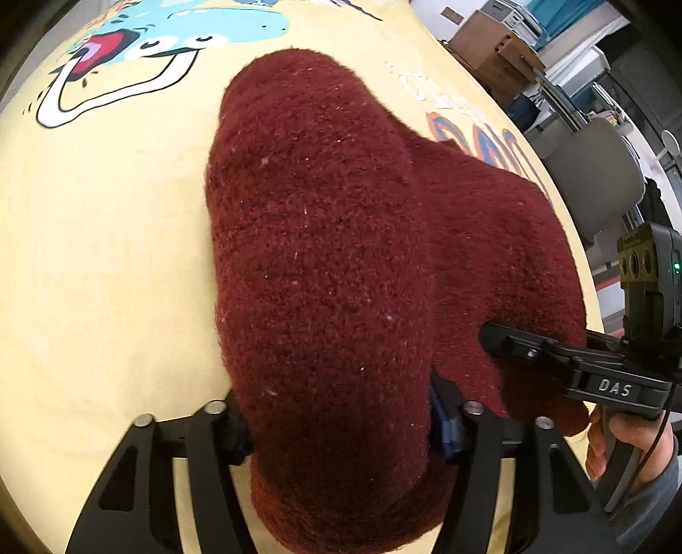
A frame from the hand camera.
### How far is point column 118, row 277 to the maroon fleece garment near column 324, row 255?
~14.1 cm

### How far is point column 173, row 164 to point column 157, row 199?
~3.2 cm

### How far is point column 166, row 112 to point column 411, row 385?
~27.0 cm

